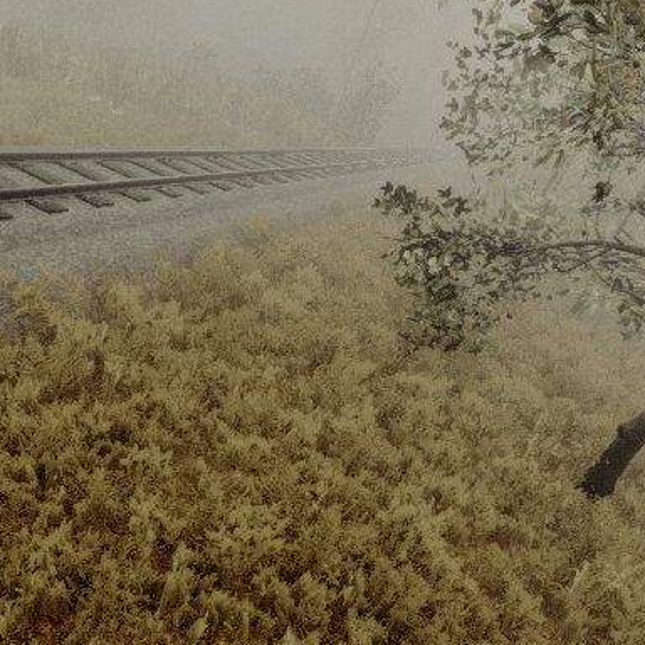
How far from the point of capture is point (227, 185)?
1310 cm

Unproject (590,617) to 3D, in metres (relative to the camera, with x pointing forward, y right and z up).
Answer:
(4.88, 2.47, -2.73)

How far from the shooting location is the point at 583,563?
204 inches

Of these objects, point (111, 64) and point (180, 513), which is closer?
point (180, 513)

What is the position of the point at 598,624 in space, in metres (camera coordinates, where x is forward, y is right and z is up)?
(4.88, 2.54, -2.79)

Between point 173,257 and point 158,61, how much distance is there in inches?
1021

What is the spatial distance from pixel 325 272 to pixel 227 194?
10.5 ft

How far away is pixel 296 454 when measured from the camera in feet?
19.3

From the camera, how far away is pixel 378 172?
23923 millimetres

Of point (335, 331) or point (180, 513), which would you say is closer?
point (180, 513)

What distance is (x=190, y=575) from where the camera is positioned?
3864mm

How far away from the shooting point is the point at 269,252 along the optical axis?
10.3m

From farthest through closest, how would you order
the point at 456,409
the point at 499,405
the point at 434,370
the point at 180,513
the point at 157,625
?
1. the point at 499,405
2. the point at 434,370
3. the point at 456,409
4. the point at 180,513
5. the point at 157,625

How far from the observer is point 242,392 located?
21.2 ft

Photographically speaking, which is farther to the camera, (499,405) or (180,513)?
(499,405)

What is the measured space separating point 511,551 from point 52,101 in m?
18.4

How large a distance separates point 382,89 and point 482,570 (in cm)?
2904

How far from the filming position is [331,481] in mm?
5551

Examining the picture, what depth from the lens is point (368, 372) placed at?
7.56 m

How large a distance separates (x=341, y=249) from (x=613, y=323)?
7.87m

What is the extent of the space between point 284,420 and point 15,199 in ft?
18.3

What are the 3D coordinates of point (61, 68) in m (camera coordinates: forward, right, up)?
(21.70, -10.39, 9.99)

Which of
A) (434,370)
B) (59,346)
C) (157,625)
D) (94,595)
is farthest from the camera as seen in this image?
(434,370)
